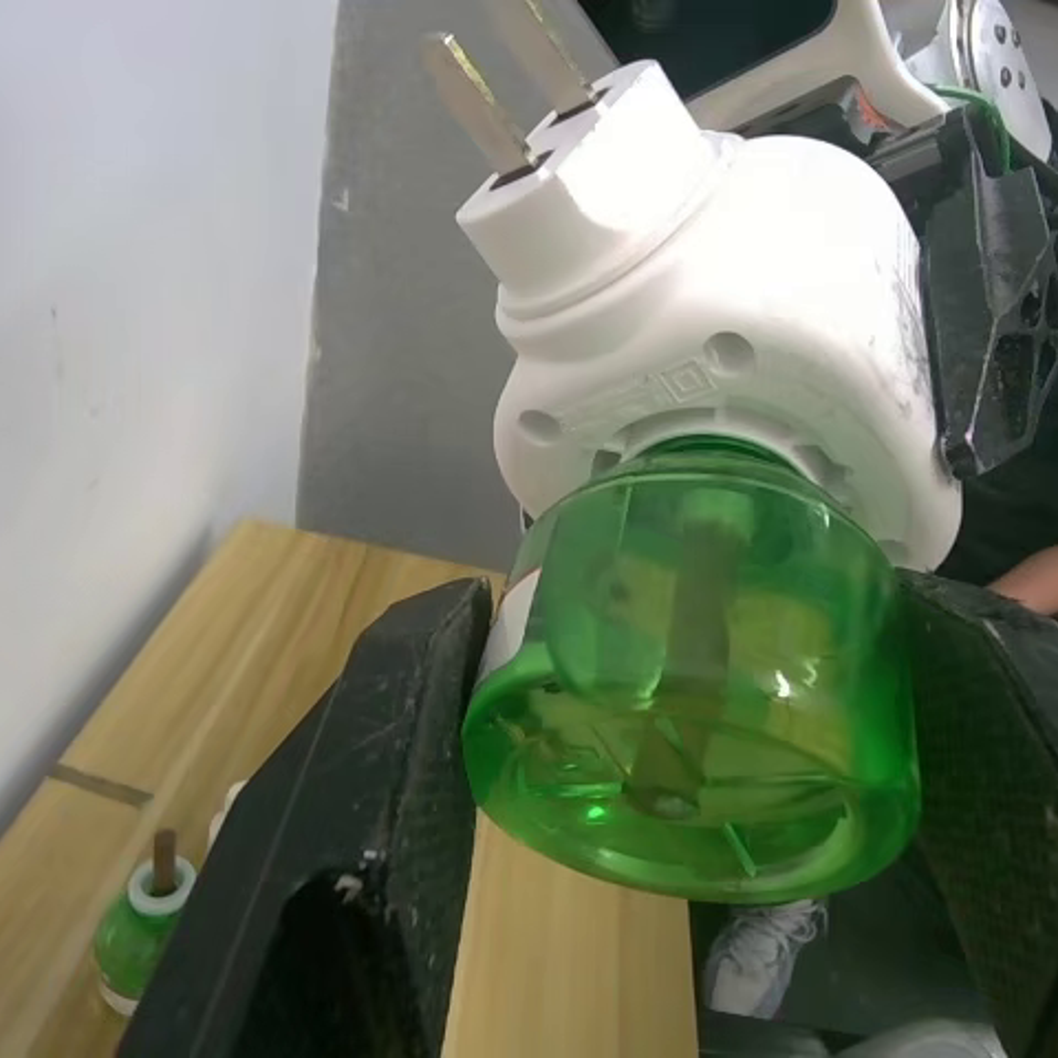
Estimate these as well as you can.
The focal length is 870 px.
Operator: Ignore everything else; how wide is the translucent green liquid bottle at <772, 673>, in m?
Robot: 0.040 meters wide.
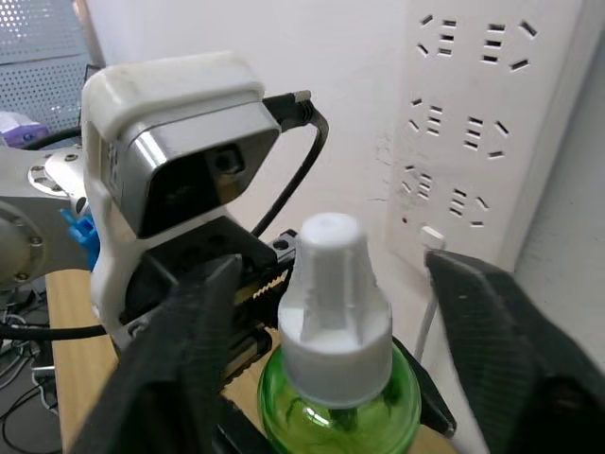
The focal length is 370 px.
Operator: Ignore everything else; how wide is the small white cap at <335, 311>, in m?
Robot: 0.027 meters wide.
